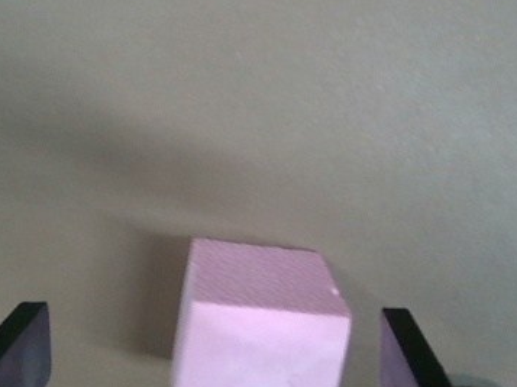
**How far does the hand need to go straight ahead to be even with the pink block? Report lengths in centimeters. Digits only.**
3.6

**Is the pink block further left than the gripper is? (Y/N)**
N

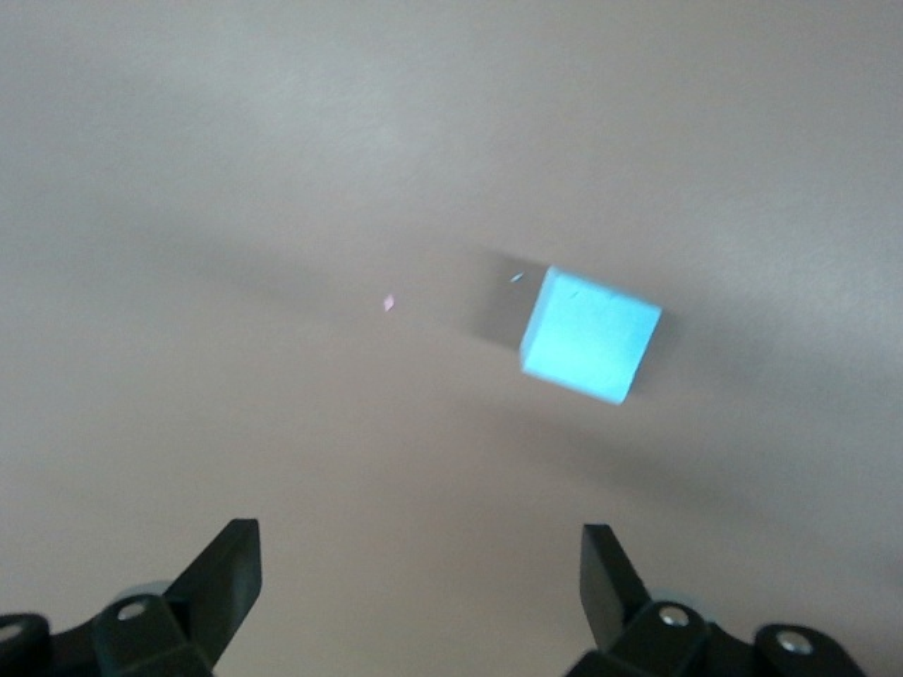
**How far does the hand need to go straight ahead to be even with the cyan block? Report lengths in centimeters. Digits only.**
15.3

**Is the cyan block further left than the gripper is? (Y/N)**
N

